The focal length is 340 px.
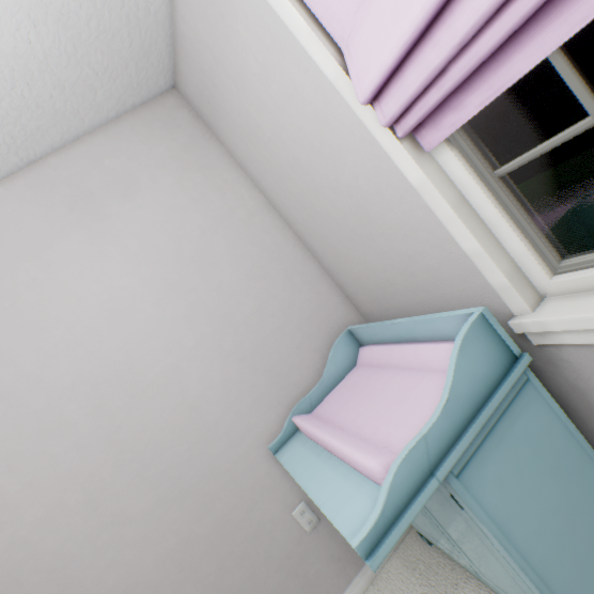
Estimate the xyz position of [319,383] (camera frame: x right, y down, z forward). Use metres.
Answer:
(0.11, 0.41, 1.62)

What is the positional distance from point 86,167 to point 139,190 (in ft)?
0.83

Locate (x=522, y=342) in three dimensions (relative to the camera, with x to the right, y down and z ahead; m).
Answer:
(0.73, 0.15, 1.15)

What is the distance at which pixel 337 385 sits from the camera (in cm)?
165

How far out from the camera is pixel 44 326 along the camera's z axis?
55.0 inches

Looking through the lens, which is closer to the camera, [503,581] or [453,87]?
[453,87]

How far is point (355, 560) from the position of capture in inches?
65.6

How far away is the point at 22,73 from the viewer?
1.11 m

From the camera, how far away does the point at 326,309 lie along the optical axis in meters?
1.82

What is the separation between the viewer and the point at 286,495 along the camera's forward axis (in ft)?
5.29

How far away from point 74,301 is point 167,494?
3.04ft

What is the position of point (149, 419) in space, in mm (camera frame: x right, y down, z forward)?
(-651, 537, 1473)

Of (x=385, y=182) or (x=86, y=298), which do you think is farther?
(x=86, y=298)

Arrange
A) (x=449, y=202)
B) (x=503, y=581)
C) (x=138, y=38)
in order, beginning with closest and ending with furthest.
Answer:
1. (x=449, y=202)
2. (x=503, y=581)
3. (x=138, y=38)

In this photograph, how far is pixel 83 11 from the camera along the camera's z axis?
42.9 inches

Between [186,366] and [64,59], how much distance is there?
1.27 m

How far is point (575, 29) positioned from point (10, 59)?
1502 mm

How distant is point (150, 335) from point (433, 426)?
121 cm

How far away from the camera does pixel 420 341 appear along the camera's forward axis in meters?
1.29

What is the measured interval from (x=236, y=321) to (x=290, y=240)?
0.51 metres

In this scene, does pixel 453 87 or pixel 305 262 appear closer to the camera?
pixel 453 87

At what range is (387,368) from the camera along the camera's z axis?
1.39 m

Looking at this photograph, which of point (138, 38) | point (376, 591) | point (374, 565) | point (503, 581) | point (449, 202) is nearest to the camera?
point (374, 565)
